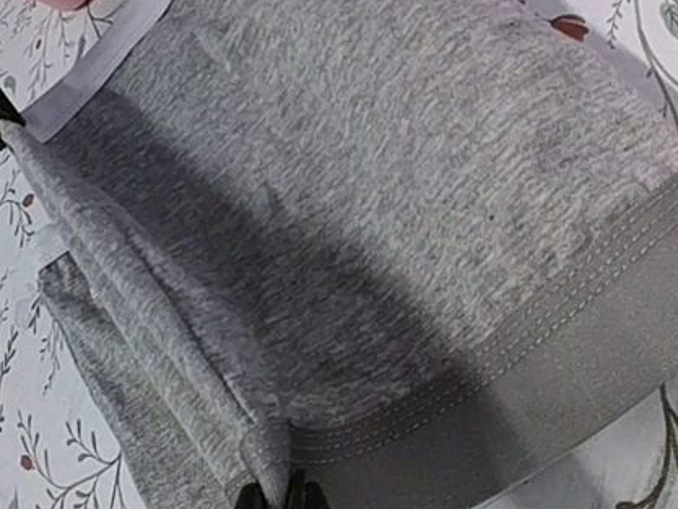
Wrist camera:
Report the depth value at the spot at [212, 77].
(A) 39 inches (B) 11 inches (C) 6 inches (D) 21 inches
(C) 6 inches
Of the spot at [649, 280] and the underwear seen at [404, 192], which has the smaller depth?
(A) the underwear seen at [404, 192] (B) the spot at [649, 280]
(B) the spot at [649, 280]
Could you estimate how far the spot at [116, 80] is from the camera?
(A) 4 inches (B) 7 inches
(B) 7 inches
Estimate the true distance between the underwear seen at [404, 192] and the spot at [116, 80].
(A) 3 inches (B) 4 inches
(B) 4 inches
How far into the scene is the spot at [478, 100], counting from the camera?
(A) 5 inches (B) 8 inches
(A) 5 inches
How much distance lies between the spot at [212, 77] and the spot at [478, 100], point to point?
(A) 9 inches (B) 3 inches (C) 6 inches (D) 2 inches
(B) 3 inches
